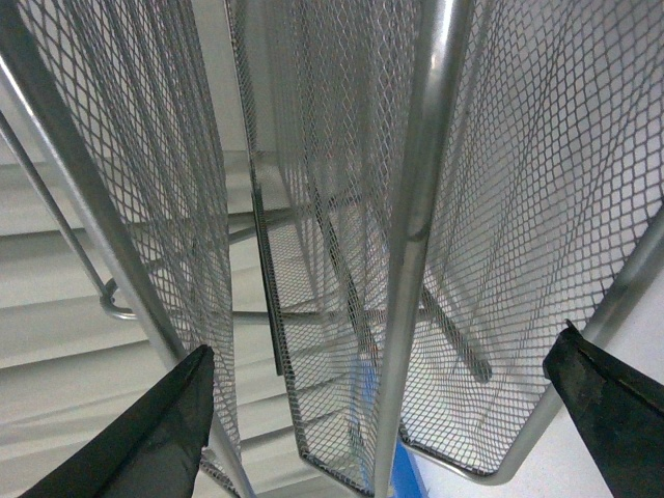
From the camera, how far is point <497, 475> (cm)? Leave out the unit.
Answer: 16.2
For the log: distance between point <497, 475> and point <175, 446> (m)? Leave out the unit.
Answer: 0.136
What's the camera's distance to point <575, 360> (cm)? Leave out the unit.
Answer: 9.1
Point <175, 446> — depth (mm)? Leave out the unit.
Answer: 80
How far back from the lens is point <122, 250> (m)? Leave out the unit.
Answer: 0.083
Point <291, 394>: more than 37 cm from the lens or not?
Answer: No
